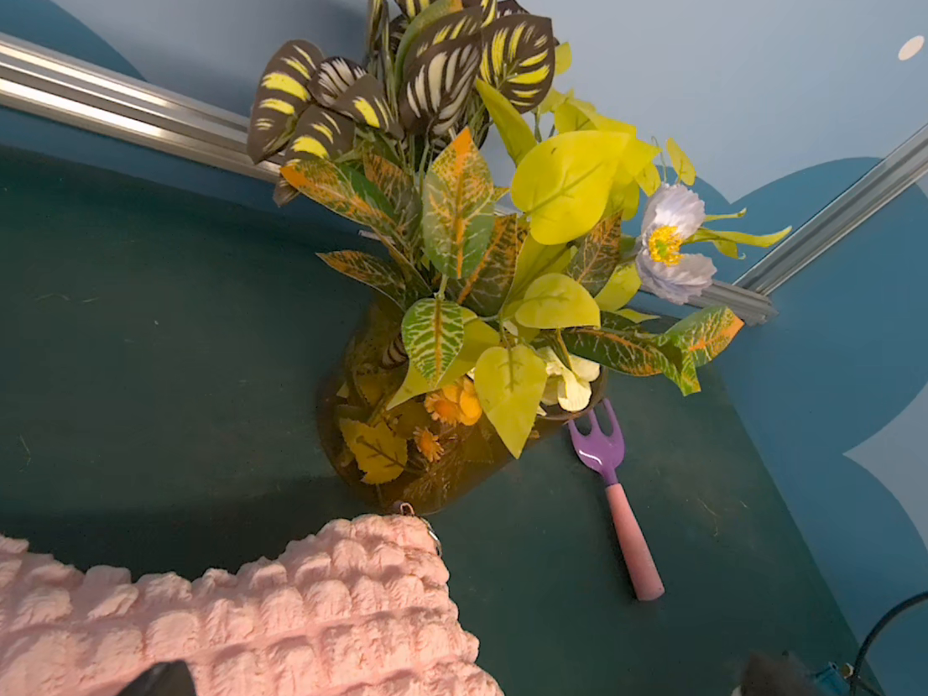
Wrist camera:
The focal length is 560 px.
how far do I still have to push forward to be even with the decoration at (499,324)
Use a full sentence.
Along the tool axis, the decoration at (499,324) sits beyond the tool tip by 0.196 m.
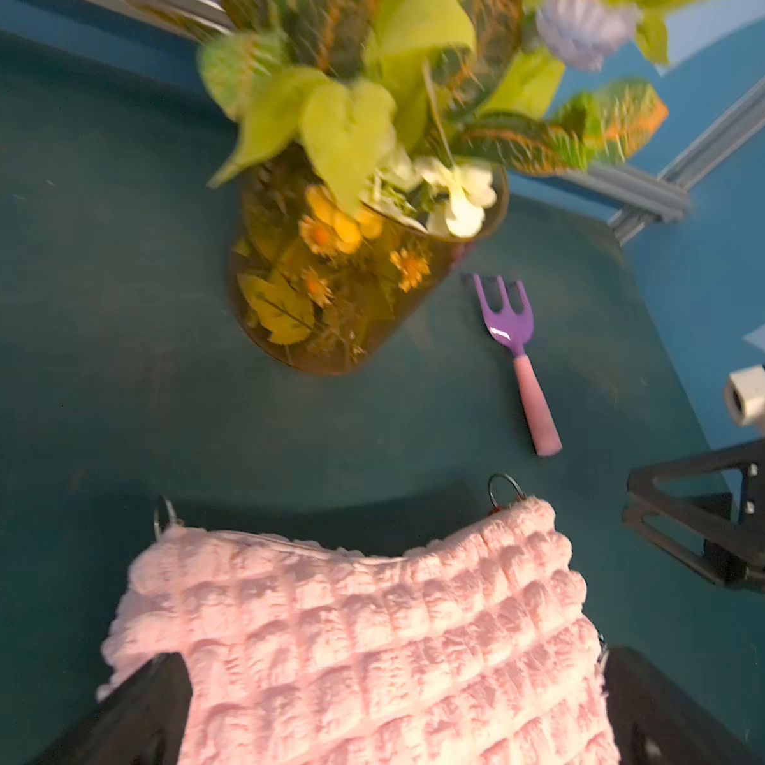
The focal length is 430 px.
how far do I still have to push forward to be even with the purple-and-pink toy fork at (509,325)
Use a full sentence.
Along the tool axis, the purple-and-pink toy fork at (509,325) sits beyond the tool tip by 0.392 m.
